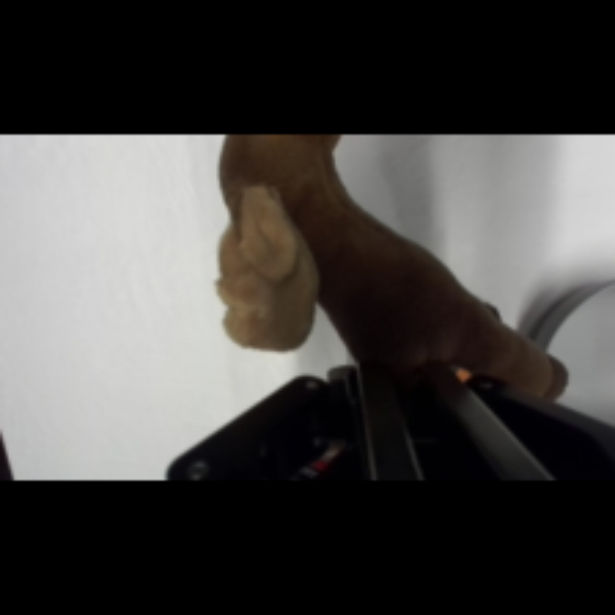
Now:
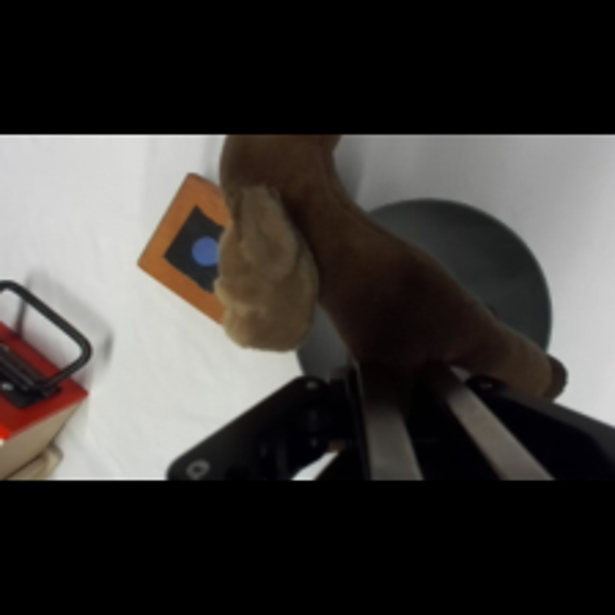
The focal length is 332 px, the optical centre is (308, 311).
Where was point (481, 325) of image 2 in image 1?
on the gripper
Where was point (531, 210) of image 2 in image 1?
out of view
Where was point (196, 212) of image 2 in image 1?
hidden
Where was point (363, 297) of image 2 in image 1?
moved
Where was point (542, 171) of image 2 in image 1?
out of view
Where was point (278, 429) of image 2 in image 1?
on the gripper
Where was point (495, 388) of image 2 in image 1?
on the gripper
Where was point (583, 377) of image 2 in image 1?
out of view
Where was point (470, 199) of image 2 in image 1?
out of view
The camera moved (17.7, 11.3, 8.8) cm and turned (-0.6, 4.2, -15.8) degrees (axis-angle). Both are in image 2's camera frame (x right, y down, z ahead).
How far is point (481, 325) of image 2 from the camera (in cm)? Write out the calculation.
Same point in image 1: it moves with the camera, so can't triangulate
Depth ≈ 13.0 cm
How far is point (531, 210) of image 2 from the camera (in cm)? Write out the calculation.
Same point in image 1: out of view, so can't triangulate
Depth ≈ 26.7 cm
